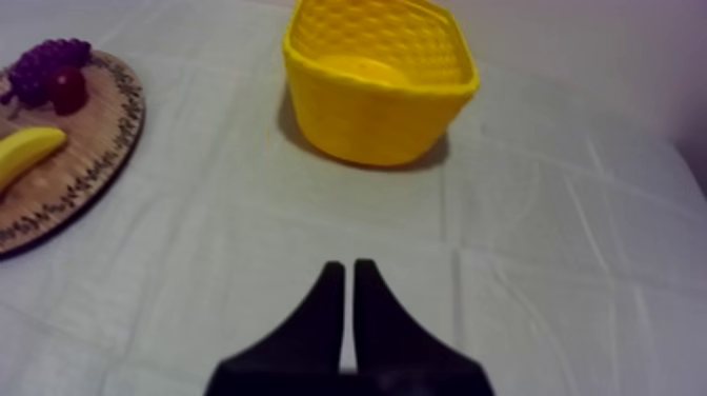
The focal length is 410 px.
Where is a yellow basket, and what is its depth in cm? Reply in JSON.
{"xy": [396, 41], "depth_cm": 48.4}
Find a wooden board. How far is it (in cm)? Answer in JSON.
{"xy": [62, 184], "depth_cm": 29.0}
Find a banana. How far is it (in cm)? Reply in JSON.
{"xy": [27, 146], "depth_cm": 28.0}
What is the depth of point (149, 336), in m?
0.247
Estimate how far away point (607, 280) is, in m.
0.380
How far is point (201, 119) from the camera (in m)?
0.390
